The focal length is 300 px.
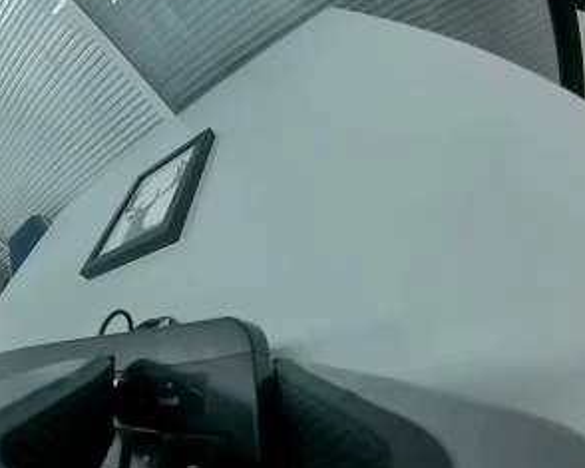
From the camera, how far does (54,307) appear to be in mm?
285

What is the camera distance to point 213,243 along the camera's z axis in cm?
21.2

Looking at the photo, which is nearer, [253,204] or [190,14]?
[253,204]

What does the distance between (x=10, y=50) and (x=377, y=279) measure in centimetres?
97.9

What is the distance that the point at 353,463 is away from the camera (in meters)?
0.07

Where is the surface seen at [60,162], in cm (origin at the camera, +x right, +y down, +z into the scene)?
(-71.6, -22.7, 73.5)

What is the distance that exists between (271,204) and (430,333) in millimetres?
130

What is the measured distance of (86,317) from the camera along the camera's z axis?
0.757 ft

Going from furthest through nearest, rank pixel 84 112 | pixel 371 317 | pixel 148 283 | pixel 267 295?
pixel 84 112
pixel 148 283
pixel 267 295
pixel 371 317

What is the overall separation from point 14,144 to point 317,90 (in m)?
0.98

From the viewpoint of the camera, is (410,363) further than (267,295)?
No

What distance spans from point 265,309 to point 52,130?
0.91m

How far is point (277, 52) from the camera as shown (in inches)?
20.35

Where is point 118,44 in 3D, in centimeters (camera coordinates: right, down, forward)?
(-38.8, -46.2, 55.2)

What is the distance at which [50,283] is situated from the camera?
0.35 m

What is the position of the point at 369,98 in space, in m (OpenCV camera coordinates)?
(0.065, -0.104, 0.234)

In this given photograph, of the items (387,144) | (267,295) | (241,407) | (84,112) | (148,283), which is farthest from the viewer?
(84,112)

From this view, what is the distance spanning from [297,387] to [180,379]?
40 millimetres

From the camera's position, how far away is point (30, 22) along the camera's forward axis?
45.0 centimetres

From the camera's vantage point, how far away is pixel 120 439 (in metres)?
0.09

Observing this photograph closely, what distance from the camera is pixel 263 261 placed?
6.87 inches

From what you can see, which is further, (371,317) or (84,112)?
(84,112)
